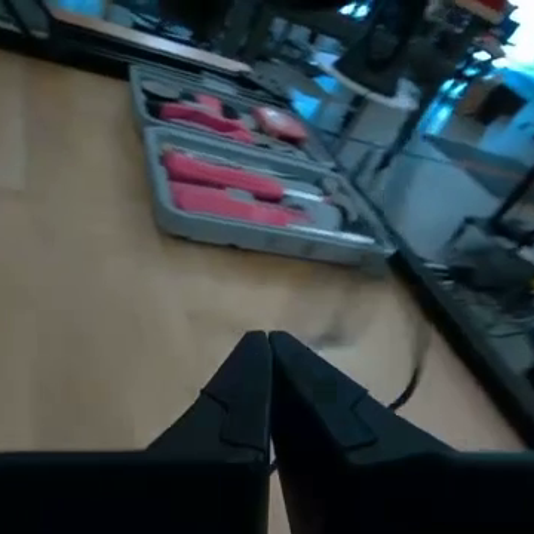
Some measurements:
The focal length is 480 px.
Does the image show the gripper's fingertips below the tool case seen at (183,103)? Yes.
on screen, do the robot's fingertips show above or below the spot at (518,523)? Above.
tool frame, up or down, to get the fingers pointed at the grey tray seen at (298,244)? Down.
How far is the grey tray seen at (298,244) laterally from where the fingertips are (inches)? 1.8 inches to the right.
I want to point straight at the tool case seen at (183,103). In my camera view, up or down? Up.
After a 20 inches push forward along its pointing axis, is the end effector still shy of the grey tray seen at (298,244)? No.
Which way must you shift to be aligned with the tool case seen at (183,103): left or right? Left.
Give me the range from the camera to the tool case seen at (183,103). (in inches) Approx. 18.7 inches.
